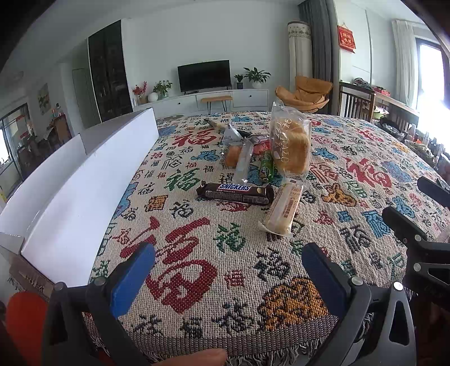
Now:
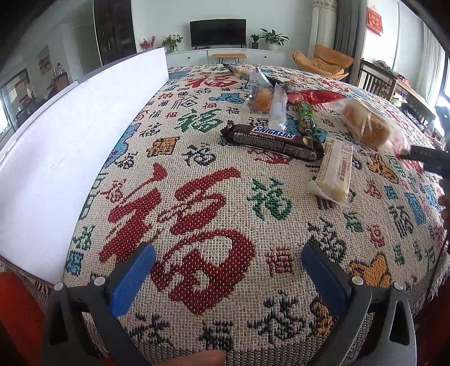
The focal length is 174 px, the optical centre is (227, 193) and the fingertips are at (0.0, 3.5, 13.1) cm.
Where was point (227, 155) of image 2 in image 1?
[201, 208]
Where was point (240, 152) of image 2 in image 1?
[211, 205]
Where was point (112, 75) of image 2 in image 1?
[112, 145]
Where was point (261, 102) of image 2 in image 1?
[230, 158]
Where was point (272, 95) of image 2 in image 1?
[241, 149]
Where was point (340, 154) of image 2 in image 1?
[288, 195]
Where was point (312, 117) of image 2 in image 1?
[270, 166]
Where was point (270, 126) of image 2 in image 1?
[234, 181]
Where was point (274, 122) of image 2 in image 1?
[236, 177]
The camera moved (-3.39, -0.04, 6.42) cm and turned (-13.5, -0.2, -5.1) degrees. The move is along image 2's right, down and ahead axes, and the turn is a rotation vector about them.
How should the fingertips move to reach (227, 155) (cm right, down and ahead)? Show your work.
Same point in image 1: (201, 208)
Lens distortion: small
Corrected for the turn = (201, 208) rotated by (13.5, 0.2, 5.1) degrees = (202, 164)
Shift in x = 202 − 227 = -25 px
Pixels from centre = 202 − 227 = -25 px
Depth = (focal length × move right − pixels from centre × move ahead) ÷ shift = (174 × (-3.39) − (-25) × 6.42) ÷ (-25) = (-589.86 − (-160.5)) ÷ (-25) = -429.36 ÷ (-25) = 17.2 cm
Right of the camera = (x − centre x) × depth ÷ focal length = (227 − 227) × 17.2 ÷ 174 = 0.0 cm
Down from the camera = (y − centre y) × depth ÷ focal length = (155 − 193) × 17.2 ÷ 174 = -3.8 cm
From the fingertips = (right, down, depth) − fingertips = (0.0, -3.8, 17.2) − (0.0, 3.5, 13.1) = (0.0, -7.3, 4.1) cm
Is that point where the fingertips would close? no
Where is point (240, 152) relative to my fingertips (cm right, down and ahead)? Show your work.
Same point in image 1: (211, 205)
Lens distortion: small
Corrected for the turn = (211, 205) rotated by (13.5, 0.2, 5.1) degrees = (212, 162)
Shift in x = 212 − 240 = -28 px
Pixels from centre = 212 − 227 = -15 px
Depth = (focal length × move right − pixels from centre × move ahead) ÷ shift = (174 × (-3.39) − (-15) × 6.42) ÷ (-28) = (-589.86 − (-96.3)) ÷ (-28) = -493.56 ÷ (-28) = 17.6 cm
Right of the camera ≈ 1.4 cm
Down from the camera ≈ -4.3 cm
From the fingertips = (right, down, depth) − fingertips = (1.4, -4.3, 17.6) − (0.0, 3.5, 13.1) = (1.4, -7.8, 4.5) cm
Is that point where the fingertips would close? no
